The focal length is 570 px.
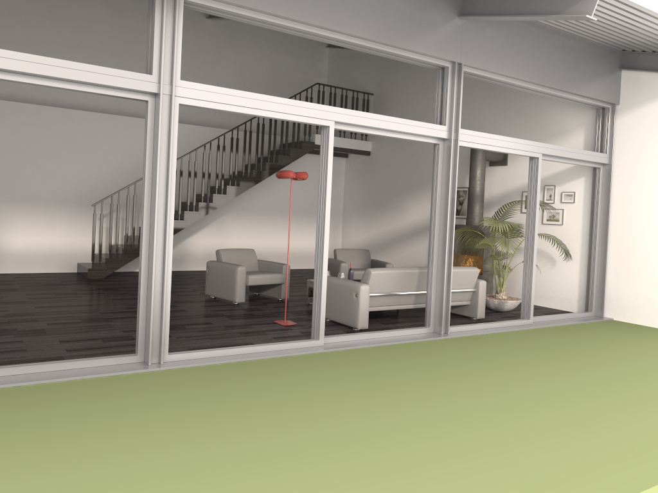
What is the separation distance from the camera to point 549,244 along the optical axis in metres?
9.02

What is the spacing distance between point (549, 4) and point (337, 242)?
29.4 feet

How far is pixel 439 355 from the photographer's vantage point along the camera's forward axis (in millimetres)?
5506

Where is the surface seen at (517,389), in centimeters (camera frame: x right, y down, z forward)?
(149, 130, 449)

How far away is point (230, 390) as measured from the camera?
4.13 meters

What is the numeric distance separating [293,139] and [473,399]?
8.46 metres

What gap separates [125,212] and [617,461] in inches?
383

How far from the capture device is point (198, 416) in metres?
3.59

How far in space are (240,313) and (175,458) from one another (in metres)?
4.24

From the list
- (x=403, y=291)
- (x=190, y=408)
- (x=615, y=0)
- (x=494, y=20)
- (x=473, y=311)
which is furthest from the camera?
(x=473, y=311)

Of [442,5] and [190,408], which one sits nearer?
[190,408]

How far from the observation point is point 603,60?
25.8ft

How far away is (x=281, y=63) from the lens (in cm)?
1387

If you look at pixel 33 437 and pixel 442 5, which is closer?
pixel 33 437

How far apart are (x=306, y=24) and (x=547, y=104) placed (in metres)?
5.33

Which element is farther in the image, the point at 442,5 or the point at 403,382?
the point at 442,5

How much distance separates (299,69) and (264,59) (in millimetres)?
968

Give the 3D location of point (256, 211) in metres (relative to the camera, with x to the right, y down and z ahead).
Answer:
(-1.60, -0.29, 12.57)

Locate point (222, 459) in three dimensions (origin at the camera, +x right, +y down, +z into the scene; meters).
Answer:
(-0.56, 1.23, 2.98)

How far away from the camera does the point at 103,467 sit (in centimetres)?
284

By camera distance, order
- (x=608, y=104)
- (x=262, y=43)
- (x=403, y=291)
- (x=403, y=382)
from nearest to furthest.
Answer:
1. (x=403, y=382)
2. (x=403, y=291)
3. (x=608, y=104)
4. (x=262, y=43)

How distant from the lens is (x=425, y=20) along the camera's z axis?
19.8ft

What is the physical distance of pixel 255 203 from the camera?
12.5 m
